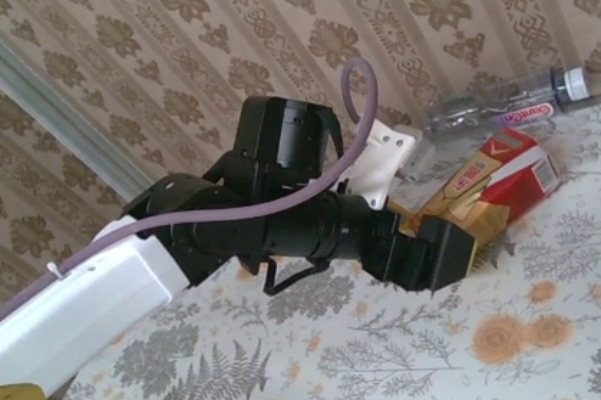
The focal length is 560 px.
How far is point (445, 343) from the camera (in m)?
0.50
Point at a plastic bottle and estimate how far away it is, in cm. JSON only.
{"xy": [519, 101], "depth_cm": 60.8}
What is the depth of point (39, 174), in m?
0.89
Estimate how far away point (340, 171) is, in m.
0.40
